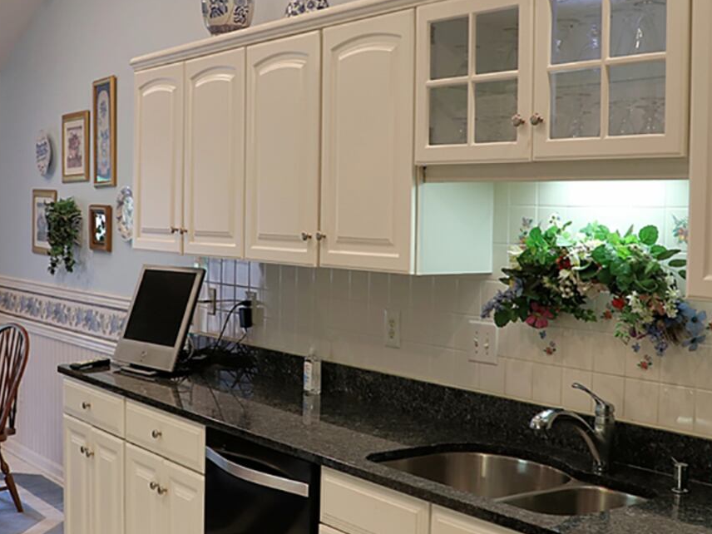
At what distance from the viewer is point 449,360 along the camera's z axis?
3.45 metres

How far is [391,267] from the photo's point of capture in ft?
10.3

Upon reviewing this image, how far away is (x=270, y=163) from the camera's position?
3.59 meters

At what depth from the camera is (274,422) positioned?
3337 mm

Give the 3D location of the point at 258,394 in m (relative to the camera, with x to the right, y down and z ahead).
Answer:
(-0.35, 0.45, 3.84)

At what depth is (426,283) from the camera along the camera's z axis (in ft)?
11.6

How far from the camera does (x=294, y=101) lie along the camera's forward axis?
3.47 meters

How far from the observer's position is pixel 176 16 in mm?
4932

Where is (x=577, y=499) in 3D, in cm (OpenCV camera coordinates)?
(56, 59, 277)

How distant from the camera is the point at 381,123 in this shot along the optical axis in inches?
123

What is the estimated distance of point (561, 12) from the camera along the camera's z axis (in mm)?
2597

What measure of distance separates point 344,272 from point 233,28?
98 centimetres

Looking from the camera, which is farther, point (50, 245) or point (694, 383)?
point (50, 245)

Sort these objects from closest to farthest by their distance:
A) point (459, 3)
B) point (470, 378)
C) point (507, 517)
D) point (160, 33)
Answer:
point (507, 517)
point (459, 3)
point (470, 378)
point (160, 33)

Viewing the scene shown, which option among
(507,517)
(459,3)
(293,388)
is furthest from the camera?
(293,388)

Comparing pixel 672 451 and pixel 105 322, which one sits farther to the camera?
pixel 105 322

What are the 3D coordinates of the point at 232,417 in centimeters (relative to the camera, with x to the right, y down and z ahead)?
(-39, 48, 342)

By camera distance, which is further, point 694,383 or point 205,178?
point 205,178

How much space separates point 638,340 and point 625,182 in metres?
0.41

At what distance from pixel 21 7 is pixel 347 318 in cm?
350

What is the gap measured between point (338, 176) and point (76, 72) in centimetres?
305

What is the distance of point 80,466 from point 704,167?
2885 millimetres

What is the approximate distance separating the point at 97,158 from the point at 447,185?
9.79ft
